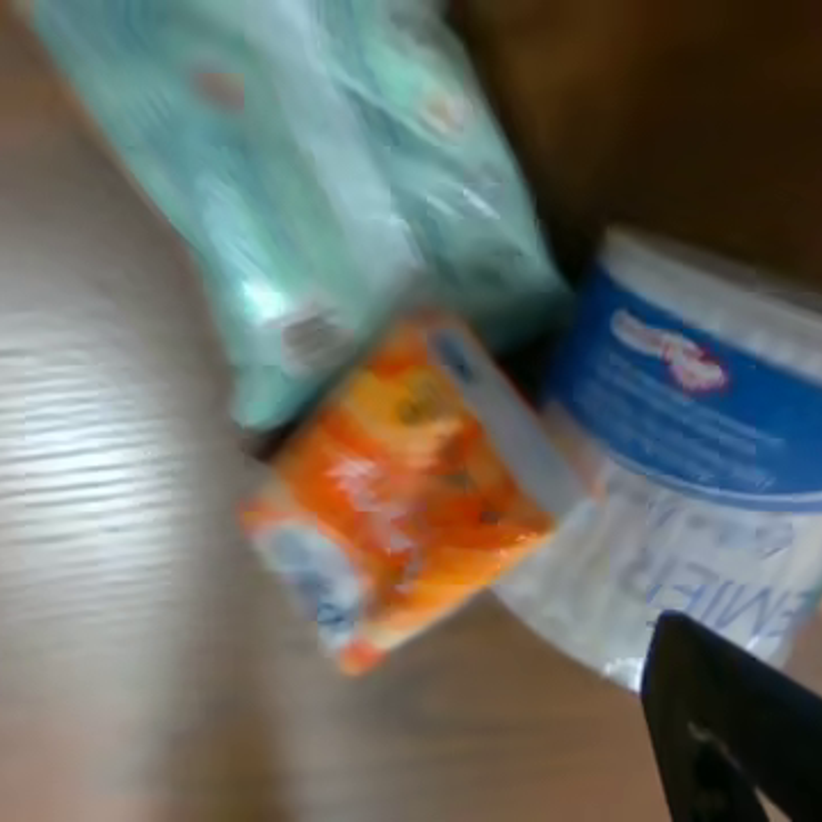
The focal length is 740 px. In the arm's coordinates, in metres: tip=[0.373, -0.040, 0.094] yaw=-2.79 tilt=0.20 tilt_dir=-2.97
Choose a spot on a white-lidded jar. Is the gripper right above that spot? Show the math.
White-lidded jar: at (745, 403)
Where the gripper would land: (236, 379)
Error right in the image ≈ 0.089 m
Error up in the image ≈ 0.013 m, after correcting for the viewing angle (in raw pixels, the point is below the landing spot)
Image right, in the arm's axes = (cos(yaw), sin(yaw)) = (cos(-2.79), sin(-2.79)) = (-0.939, -0.344)
Image up, in the arm's axes = (-sin(yaw), cos(yaw)) = (0.344, -0.939)
Move = error right · image right + error up · image up = 0.089 · (-0.939, -0.344) + 0.013 · (0.344, -0.939) = (-0.079, -0.043) m
New position = tip + move = (0.373, -0.040) + (-0.079, -0.043) = (0.294, -0.083) m
Distance to move = √((-0.079)² + (-0.043)²) = 0.090 m
Lined up (within 0.02 m)? 0.090 ≥ 0.02, so no
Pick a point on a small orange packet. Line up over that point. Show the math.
Small orange packet: at (421, 489)
Where the gripper would land: (236, 379)
Error right in the image ≈ 0.034 m
Error up in the image ≈ -0.011 m
Image right, in the arm's axes = (cos(yaw), sin(yaw)) = (cos(-2.79), sin(-2.79)) = (-0.939, -0.344)
Image up, in the arm's axes = (-sin(yaw), cos(yaw)) = (0.344, -0.939)
Move = error right · image right + error up · image up = 0.034 · (-0.939, -0.344) + (-0.011) · (0.344, -0.939) = (-0.036, -0.001) m
New position = tip + move = (0.373, -0.040) + (-0.036, -0.001) = (0.337, -0.041) m
Distance to move = √((-0.036)² + (-0.001)²) = 0.036 m
Already lined up (within 0.02 m)? 0.036 ≥ 0.02, so no
